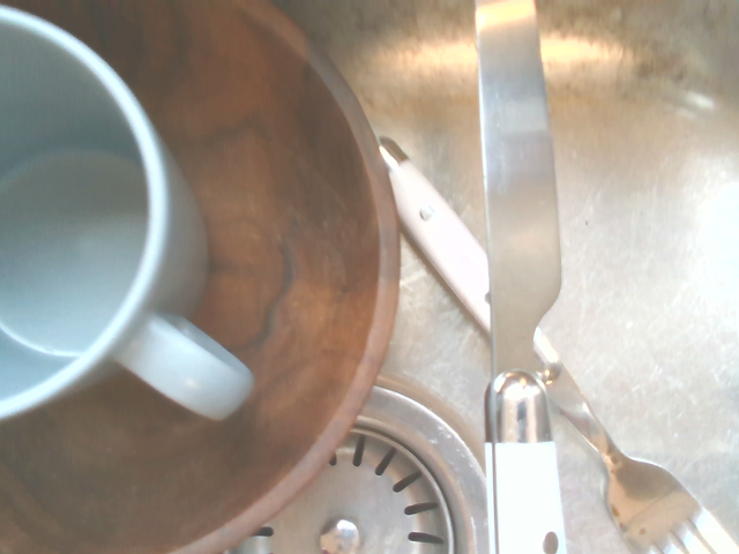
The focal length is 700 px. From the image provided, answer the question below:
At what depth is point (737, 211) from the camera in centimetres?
18.0
